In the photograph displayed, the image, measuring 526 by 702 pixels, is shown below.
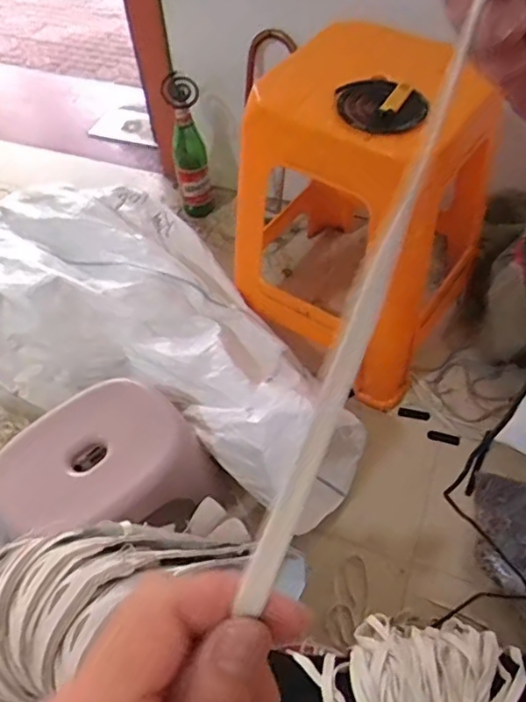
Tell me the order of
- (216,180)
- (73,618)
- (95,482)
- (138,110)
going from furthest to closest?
(138,110) > (216,180) > (95,482) > (73,618)

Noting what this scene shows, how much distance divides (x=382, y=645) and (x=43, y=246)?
91.8cm

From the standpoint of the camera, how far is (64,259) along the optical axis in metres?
1.093

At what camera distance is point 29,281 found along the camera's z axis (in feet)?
3.254

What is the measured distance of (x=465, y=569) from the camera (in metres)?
0.863

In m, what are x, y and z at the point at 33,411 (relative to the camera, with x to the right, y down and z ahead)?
(-0.405, 0.109, 1.045)

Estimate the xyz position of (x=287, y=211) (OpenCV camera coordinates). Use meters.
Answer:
(0.057, -0.322, 1.385)

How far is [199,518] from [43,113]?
1434 millimetres

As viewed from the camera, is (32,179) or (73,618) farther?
(32,179)

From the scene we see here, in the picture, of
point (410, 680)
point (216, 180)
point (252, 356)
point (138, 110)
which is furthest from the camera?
point (138, 110)

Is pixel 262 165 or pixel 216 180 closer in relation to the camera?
pixel 262 165

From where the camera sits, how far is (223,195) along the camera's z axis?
144.9 centimetres

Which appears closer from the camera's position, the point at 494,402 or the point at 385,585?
the point at 385,585

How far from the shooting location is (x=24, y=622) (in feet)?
1.702

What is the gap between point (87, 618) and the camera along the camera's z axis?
19.18 inches

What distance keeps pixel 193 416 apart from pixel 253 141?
0.413 metres

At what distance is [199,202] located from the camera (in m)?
1.389

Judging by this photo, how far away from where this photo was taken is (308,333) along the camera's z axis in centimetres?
104.0

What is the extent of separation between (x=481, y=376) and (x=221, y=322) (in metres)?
0.512

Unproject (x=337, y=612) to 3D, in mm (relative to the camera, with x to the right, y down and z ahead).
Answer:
(111, 386, 837)

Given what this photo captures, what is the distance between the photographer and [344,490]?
0.953 meters

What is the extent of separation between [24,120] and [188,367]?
1.180 meters

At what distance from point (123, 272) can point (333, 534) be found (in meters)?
0.572
